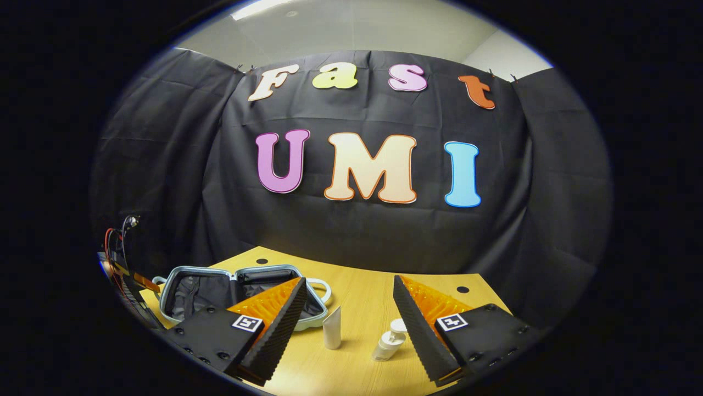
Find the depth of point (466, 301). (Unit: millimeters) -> 435 millimeters
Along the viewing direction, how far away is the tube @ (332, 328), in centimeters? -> 24.7 centimeters
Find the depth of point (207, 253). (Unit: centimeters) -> 86.1 centimeters
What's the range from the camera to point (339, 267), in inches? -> 28.5 inches
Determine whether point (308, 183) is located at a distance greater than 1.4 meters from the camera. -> No
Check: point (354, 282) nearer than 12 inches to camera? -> No
